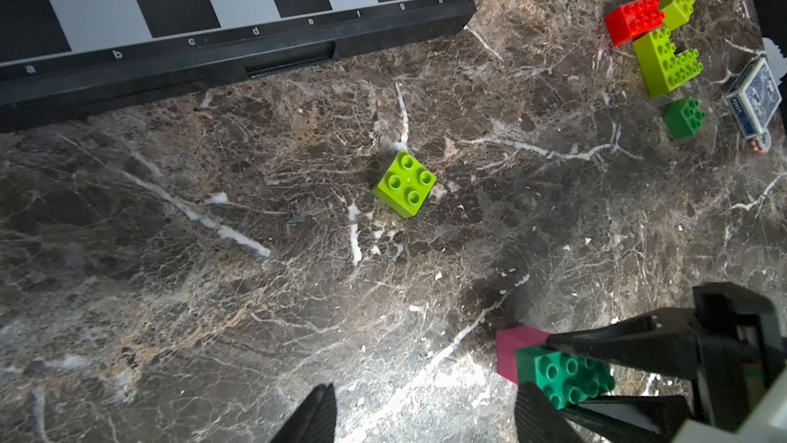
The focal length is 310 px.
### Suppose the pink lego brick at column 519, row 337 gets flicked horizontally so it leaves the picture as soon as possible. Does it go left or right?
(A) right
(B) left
A

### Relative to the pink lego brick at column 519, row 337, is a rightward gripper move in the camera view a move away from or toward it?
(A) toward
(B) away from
A

